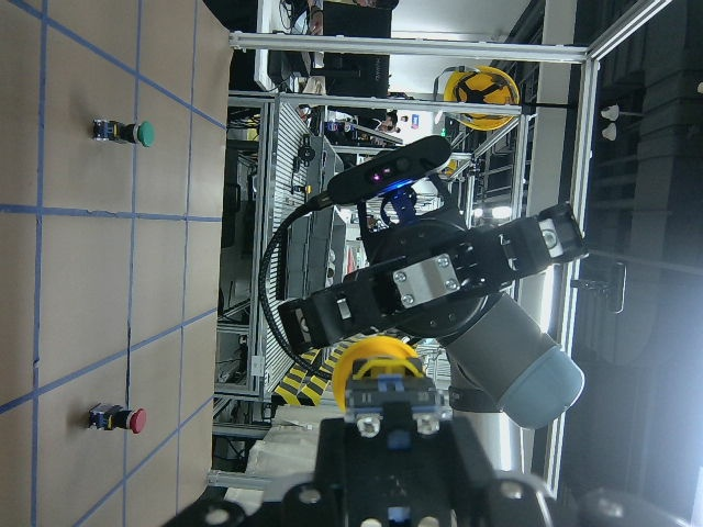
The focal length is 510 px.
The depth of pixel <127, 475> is 92.6 centimetres.
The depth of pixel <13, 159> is 59.4 centimetres.
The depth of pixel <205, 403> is 131.3 centimetres.
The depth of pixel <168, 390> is 108.3 centimetres.
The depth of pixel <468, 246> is 26.0 centimetres.
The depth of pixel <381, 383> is 16.3 centimetres.
